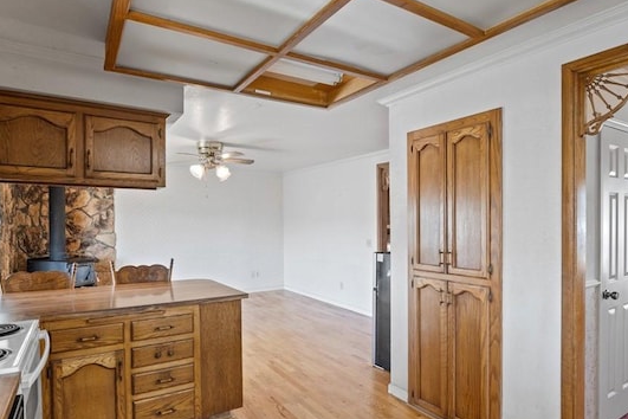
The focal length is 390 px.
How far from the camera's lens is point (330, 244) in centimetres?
664

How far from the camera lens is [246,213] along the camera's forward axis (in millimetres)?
7567

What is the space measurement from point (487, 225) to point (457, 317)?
0.65 m

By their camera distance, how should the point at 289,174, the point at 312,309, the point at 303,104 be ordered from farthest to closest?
the point at 289,174 > the point at 312,309 > the point at 303,104

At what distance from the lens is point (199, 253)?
23.2 ft

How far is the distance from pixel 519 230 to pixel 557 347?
66 cm

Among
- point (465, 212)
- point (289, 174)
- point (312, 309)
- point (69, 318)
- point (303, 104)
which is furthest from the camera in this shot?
point (289, 174)

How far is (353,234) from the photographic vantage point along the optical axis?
615 cm

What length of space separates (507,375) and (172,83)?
2.84 metres

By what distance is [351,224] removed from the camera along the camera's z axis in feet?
20.2

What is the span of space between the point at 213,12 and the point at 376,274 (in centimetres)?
275

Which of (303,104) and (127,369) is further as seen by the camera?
(303,104)

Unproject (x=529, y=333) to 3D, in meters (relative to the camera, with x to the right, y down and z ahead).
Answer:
(1.22, 0.71, 2.23)

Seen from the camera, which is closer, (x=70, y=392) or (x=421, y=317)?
(x=70, y=392)

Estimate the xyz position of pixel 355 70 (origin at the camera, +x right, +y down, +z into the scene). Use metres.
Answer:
(0.24, -0.81, 2.32)

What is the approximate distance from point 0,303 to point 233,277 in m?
5.09

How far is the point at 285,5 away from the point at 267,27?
192 mm

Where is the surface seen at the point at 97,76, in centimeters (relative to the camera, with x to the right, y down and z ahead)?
(-138, -84, 246)

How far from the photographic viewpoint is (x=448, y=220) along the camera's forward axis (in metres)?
2.65

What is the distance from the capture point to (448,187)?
2.65 meters

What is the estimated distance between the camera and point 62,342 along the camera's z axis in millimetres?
2108

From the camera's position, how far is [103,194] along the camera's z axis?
6074mm
